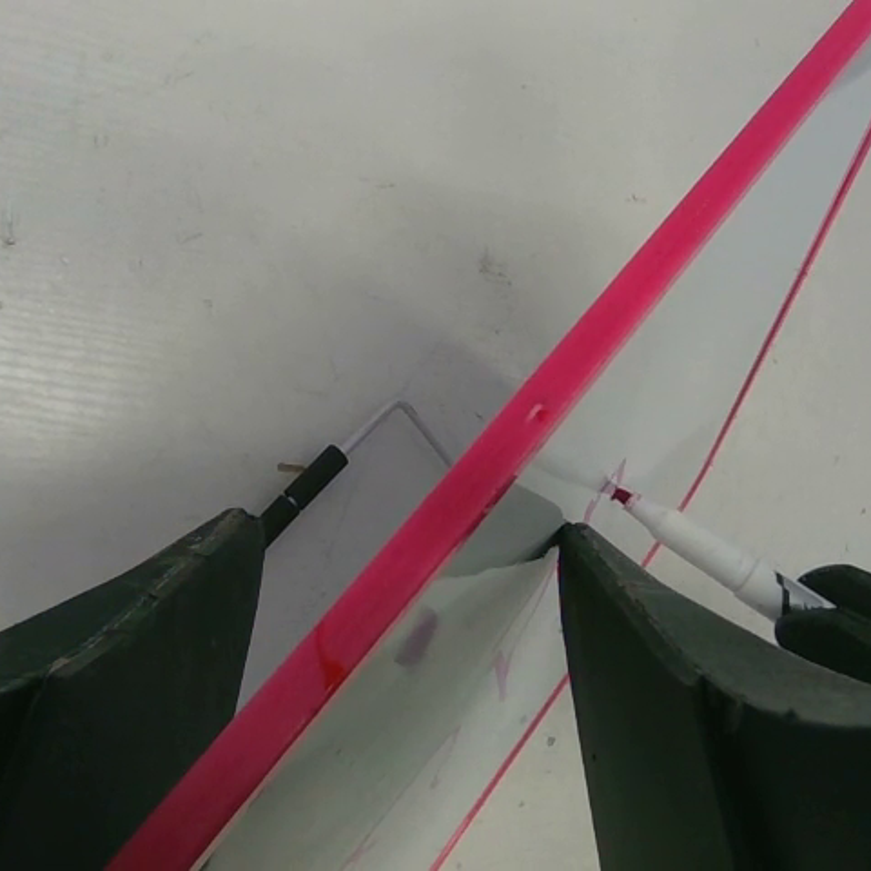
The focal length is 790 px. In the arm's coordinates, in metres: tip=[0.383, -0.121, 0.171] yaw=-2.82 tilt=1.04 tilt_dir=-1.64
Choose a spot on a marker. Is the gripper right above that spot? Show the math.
Marker: pixel (744, 572)
Where the gripper would land: (406, 534)
Offset right in the image ≈ 0.067 m
Offset up in the image ≈ -0.009 m
Image right, in the arm's axes = (cos(yaw), sin(yaw)) = (cos(-2.82), sin(-2.82)) = (-0.949, -0.316)
Image up, in the arm's axes = (-sin(yaw), cos(yaw)) = (0.316, -0.949)
Move = offset right * image right + offset up * image up = 0.067 * (-0.949, -0.316) + (-0.009) * (0.316, -0.949) = (-0.066, -0.013) m
Target = tip + move = (0.383, -0.121) + (-0.066, -0.013) = (0.317, -0.134) m
Distance to move = sqrt((-0.066)^2 + (-0.013)^2) = 0.067 m
Lined up (within 0.02 m)? 0.067 >= 0.02, so no
